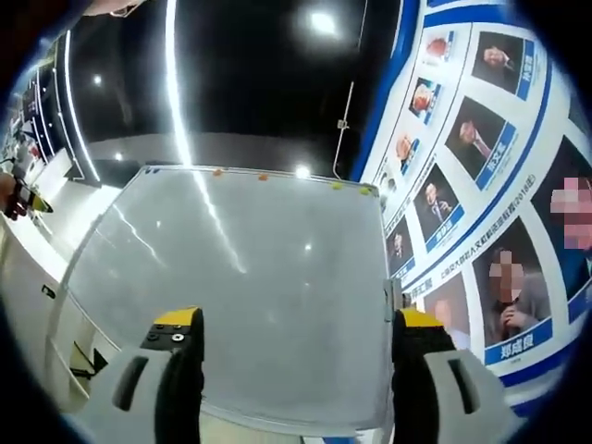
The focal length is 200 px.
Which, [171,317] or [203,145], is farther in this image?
[203,145]

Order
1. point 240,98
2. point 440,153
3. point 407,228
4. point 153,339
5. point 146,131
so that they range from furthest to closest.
point 146,131 > point 240,98 > point 407,228 > point 440,153 > point 153,339

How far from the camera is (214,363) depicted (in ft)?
0.788

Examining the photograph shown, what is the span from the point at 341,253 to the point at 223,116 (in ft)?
6.722

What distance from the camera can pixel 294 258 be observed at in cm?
38.4

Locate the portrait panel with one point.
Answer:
(481,185)

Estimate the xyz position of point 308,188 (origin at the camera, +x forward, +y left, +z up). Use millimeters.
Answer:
(526, -31, 100)

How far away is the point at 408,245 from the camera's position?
594 mm

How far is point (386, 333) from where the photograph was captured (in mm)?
282

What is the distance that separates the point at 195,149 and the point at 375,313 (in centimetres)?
251.3

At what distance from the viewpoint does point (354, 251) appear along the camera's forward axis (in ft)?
1.306

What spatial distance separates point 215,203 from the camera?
477 millimetres

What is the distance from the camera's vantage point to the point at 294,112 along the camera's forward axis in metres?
1.701

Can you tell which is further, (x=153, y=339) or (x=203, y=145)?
(x=203, y=145)

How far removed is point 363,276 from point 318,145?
1.844 meters

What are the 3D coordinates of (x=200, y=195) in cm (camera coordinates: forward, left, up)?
(49.7, 27.3, 8.2)

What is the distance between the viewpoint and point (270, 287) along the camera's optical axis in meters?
0.343

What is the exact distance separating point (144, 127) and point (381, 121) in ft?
9.487
